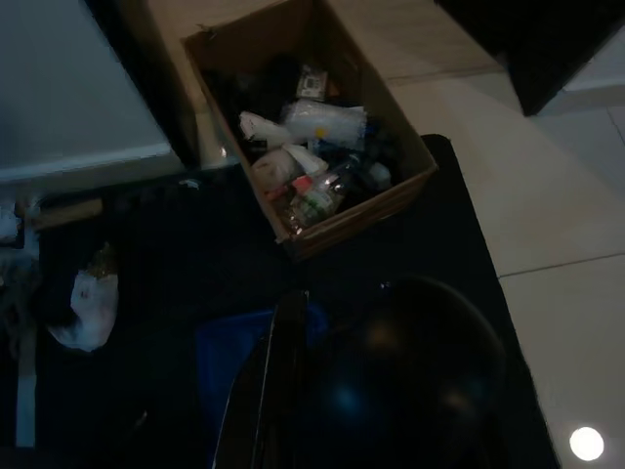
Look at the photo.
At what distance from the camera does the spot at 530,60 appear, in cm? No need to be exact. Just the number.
87
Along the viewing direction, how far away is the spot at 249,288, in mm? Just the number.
762
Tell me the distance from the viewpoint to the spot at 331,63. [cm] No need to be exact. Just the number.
85
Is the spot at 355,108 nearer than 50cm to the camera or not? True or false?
false
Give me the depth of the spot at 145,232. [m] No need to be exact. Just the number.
0.79
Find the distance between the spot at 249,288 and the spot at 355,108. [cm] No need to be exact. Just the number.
40
